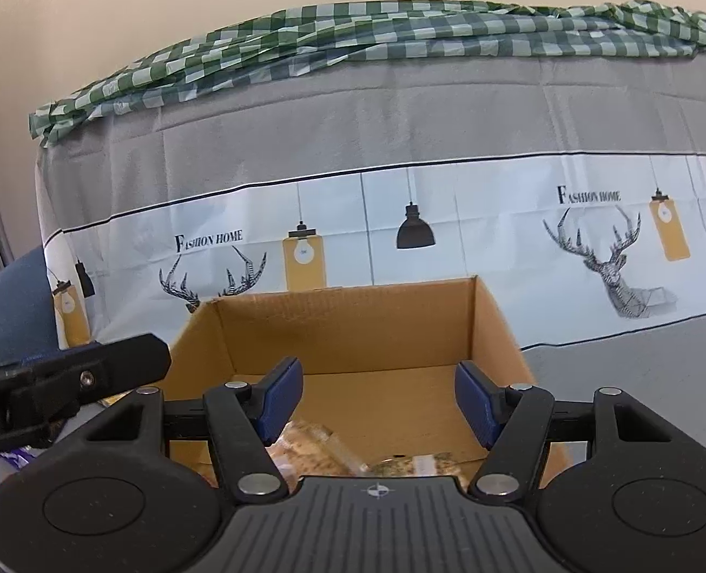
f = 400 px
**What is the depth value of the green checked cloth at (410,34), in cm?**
53.5 cm

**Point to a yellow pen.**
not visible

